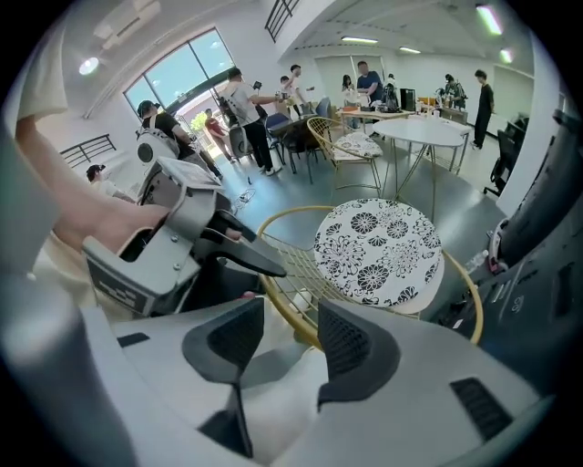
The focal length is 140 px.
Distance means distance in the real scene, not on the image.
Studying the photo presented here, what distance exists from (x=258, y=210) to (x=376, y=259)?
151.3 cm

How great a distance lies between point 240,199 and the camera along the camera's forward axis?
2.02 m

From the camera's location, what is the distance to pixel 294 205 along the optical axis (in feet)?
4.95

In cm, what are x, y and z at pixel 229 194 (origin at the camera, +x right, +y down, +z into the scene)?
(-108.4, -64.4, 226.2)

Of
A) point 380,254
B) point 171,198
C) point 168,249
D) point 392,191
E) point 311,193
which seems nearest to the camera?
point 168,249

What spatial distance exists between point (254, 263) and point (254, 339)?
66mm

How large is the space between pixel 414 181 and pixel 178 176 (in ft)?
5.93

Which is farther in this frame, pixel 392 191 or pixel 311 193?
pixel 311 193

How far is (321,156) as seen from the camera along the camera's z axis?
2026mm

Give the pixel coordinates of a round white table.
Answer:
(418, 133)

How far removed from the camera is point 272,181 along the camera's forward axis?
6.658 feet

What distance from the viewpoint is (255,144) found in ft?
6.38

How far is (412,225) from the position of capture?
1.254ft

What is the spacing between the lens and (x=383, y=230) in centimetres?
43.5

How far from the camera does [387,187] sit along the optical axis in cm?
119.2

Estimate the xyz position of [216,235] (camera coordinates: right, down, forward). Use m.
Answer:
(-0.065, 0.004, 0.112)

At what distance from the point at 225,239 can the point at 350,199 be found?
136.6 centimetres

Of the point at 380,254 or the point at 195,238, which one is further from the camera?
the point at 380,254
